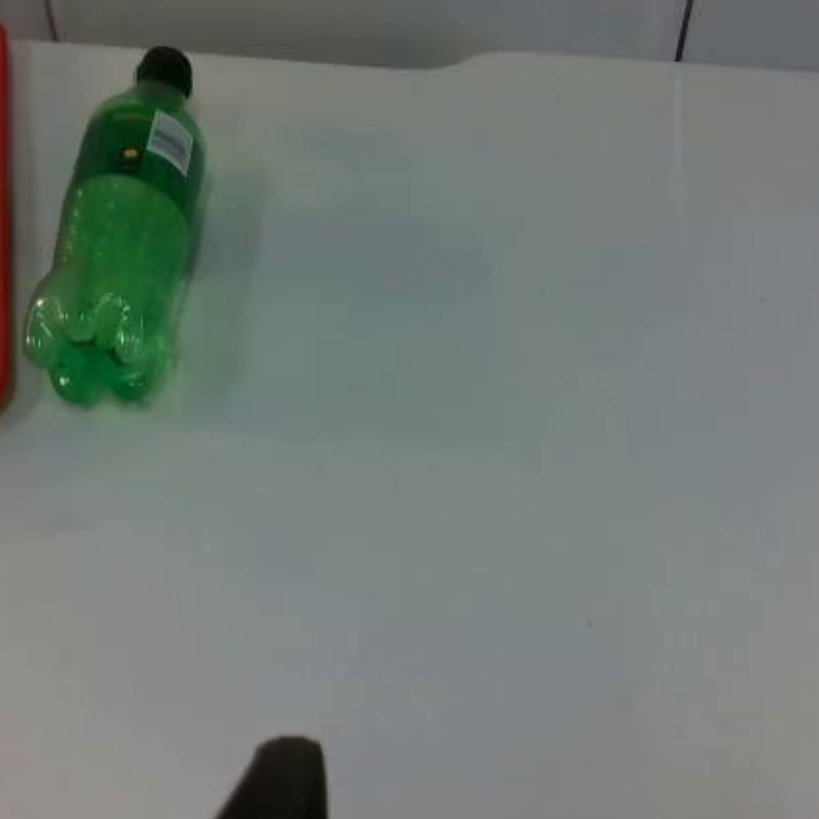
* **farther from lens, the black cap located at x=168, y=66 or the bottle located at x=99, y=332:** The black cap.
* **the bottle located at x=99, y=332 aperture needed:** 59 millimetres.
